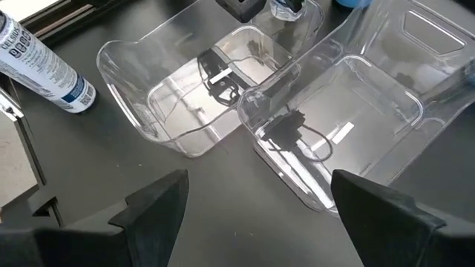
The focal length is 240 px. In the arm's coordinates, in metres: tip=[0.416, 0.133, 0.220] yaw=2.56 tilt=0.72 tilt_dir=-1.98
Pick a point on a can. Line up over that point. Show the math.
Can: pixel (33, 66)
Going straight down, the gripper lands at: (271, 205)
Error right in the image: about -0.277 m
Error up in the image: about 0.155 m
Image right, in the arm's axes = (cos(yaw), sin(yaw)) = (cos(2.56), sin(2.56)) = (-0.836, 0.549)
Image up, in the arm's axes = (-sin(yaw), cos(yaw)) = (-0.549, -0.836)
Move = error right * image right + error up * image up = -0.277 * (-0.836, 0.549) + 0.155 * (-0.549, -0.836) = (0.146, -0.282) m
New position = tip + move = (0.416, 0.133) + (0.146, -0.282) = (0.562, -0.149) m
Length of the move = sqrt(0.146^2 + (-0.282)^2) = 0.318 m
Lined up to begin with (within 0.02 m)? 0.318 >= 0.02, so no
